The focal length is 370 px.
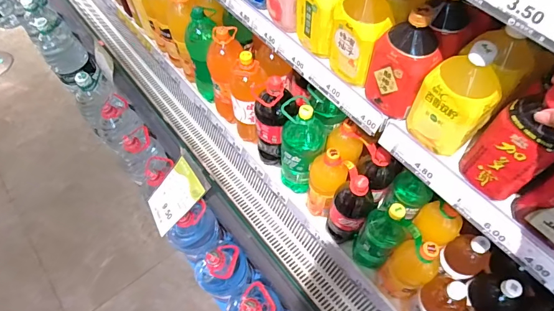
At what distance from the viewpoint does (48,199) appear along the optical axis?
1.435m

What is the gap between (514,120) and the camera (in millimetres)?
466

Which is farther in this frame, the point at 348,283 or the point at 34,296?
the point at 34,296

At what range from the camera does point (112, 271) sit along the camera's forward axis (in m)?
1.318

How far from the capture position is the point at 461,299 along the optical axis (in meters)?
0.678

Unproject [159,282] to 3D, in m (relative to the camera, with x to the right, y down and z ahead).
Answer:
(-0.411, 0.446, 1.296)

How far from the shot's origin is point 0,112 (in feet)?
5.222

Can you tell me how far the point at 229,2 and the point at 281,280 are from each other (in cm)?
75.7

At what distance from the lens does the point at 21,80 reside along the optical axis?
1.687 m

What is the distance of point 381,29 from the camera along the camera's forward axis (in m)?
0.582

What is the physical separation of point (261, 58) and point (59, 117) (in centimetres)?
109.2

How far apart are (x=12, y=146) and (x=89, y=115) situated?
1.365ft

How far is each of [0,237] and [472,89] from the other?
5.235ft

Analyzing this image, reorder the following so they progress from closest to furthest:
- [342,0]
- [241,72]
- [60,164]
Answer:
[342,0] → [241,72] → [60,164]

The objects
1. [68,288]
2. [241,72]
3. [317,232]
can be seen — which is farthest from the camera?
[68,288]

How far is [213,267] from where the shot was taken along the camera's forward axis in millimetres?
992

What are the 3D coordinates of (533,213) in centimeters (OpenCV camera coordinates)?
(35.9, 8.1, 51.8)

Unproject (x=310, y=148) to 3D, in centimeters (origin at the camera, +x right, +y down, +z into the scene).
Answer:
(7.9, -1.7, 86.3)

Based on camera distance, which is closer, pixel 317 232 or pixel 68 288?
pixel 317 232

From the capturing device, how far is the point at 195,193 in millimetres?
1010

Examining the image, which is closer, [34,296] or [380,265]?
[380,265]

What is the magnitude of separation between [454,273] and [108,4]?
4.706 feet

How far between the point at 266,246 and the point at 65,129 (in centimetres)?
105.2
